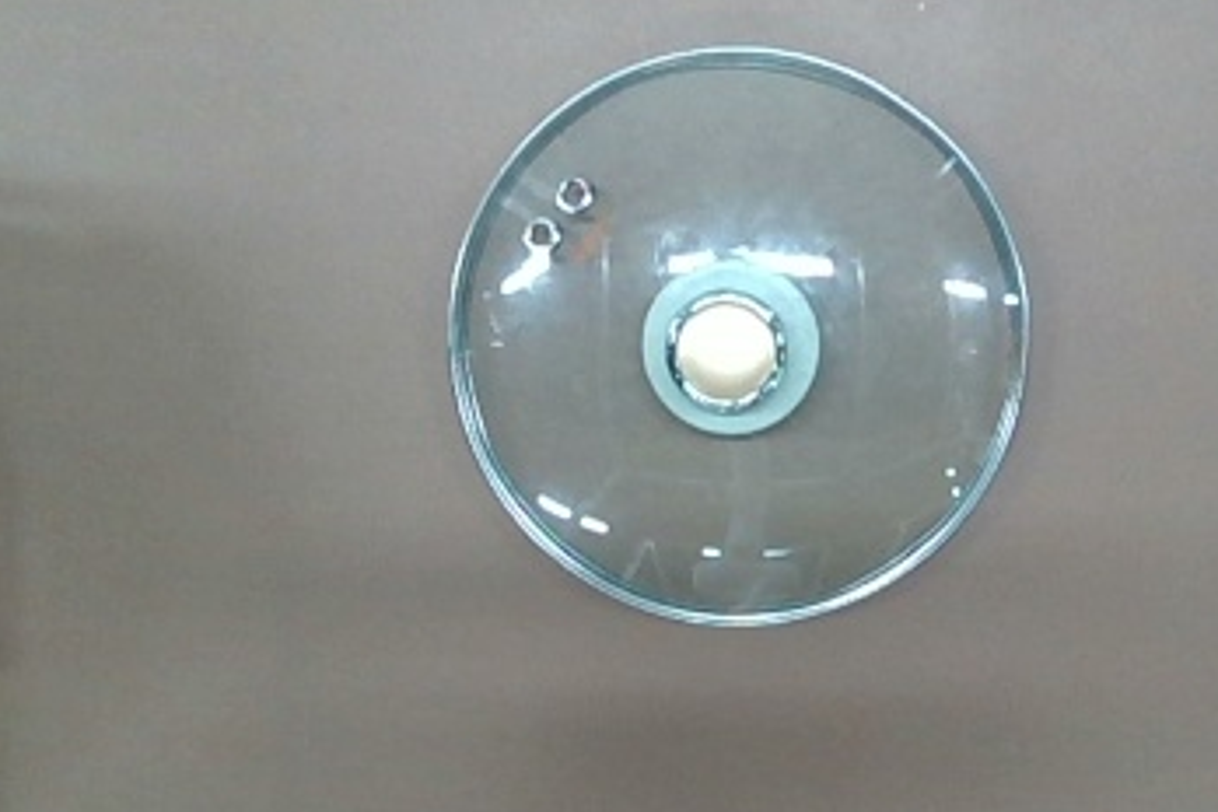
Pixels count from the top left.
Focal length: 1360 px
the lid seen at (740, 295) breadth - 23.8 cm.
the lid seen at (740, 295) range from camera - 52.0 cm.
